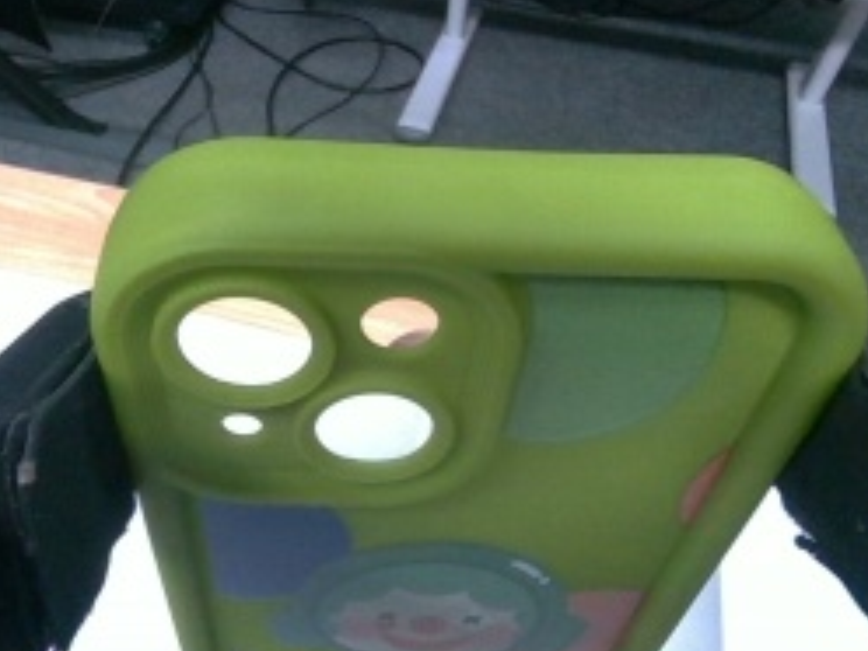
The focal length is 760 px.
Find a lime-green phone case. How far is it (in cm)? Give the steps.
Pixel: (474, 362)
Endpoints: (120, 421), (810, 421)
Apparent size = 810 − 120 = 690 px
Physical size ≈ 7.2 cm
Depth = focal length × physical size ÷ apparent size = 760 × 7.2 ÷ 690 = 7.9 cm
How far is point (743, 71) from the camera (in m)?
1.67
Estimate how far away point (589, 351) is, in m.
0.07
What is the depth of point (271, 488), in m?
0.09
